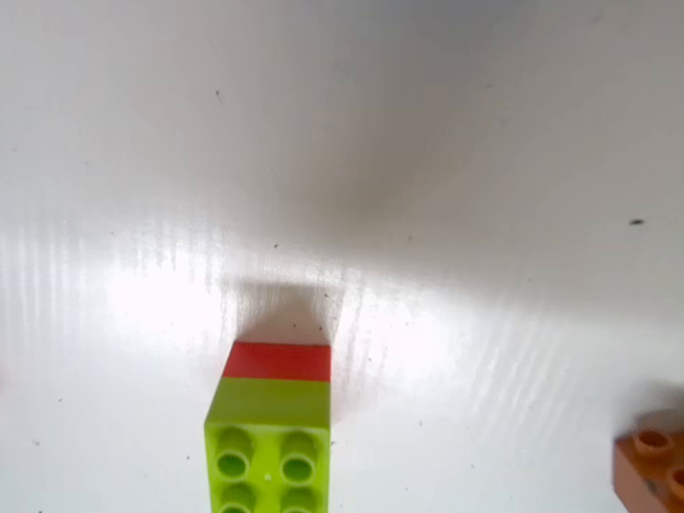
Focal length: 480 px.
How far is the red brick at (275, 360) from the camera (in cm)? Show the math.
Real size ≈ 3.1 cm
Endpoints: (227, 359), (330, 363)
Apparent size = √((330 − 227)² + (363 − 359)²) = 103 px
Distance from the camera = focal length × real size ÷ apparent size = 480 × 3.1 ÷ 103 = 14.4 cm
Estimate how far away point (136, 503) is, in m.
0.179
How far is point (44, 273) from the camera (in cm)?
14.7
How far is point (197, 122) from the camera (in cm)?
12.8
